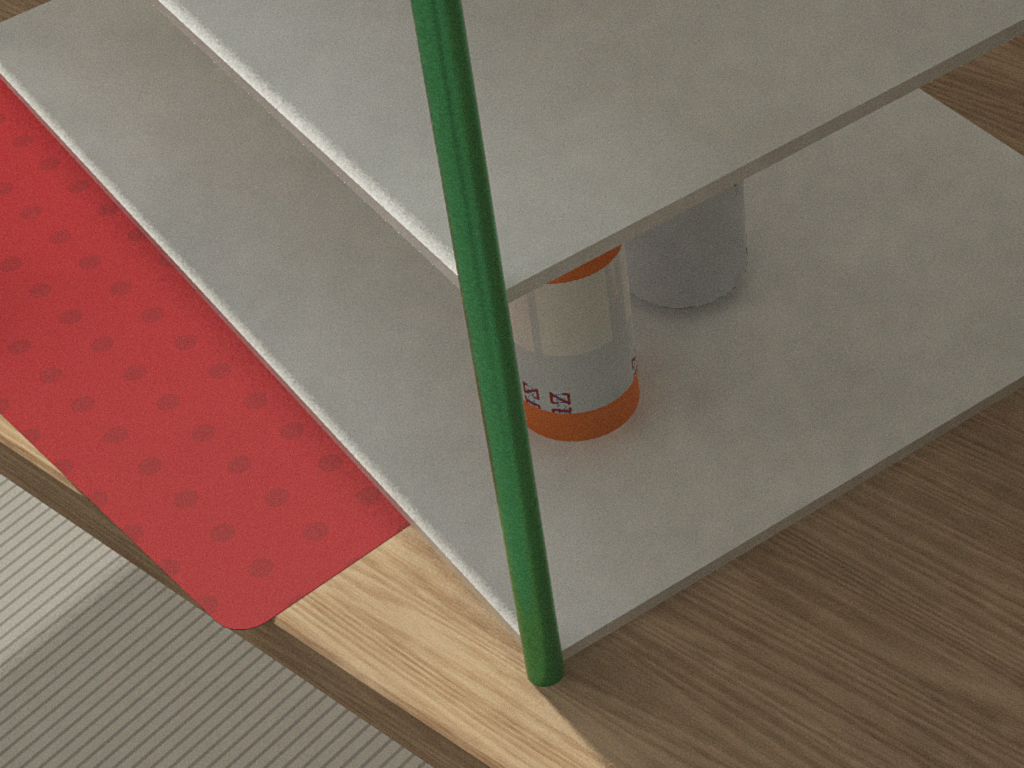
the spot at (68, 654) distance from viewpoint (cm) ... 203
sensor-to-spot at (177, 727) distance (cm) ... 195
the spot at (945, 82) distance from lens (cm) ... 98
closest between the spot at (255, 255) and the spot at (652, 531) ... spot at (652, 531)
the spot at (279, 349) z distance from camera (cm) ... 89
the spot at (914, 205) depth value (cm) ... 91
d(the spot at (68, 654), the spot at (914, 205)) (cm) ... 130
